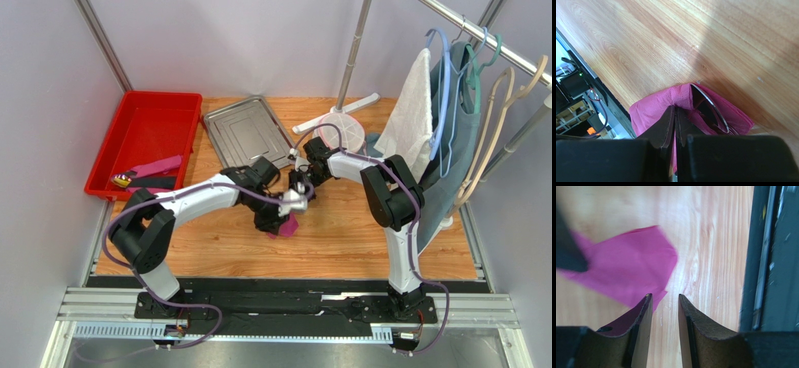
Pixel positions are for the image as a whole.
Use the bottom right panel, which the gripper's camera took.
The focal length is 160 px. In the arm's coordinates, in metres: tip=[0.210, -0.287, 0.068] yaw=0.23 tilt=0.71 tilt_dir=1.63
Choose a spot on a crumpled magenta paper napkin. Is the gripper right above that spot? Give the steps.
Crumpled magenta paper napkin: pixel (627, 269)
Spot straight below the gripper: (658, 284)
Offset right in the image ≈ -0.037 m
Offset up in the image ≈ 0.020 m
Image right, in the arm's axes = (cos(yaw), sin(yaw)) = (cos(0.23), sin(0.23)) = (0.974, 0.228)
Image up, in the arm's axes = (-sin(yaw), cos(yaw)) = (-0.228, 0.974)
Move = offset right * image right + offset up * image up = -0.037 * (0.974, 0.228) + 0.020 * (-0.228, 0.974) = (-0.041, 0.011) m
Goal = tip + move = (0.210, -0.287) + (-0.041, 0.011) = (0.169, -0.276) m
Length of the move = sqrt((-0.041)^2 + 0.011^2) = 0.042 m
Lined up (within 0.02 m)? 0.042 >= 0.02, so no
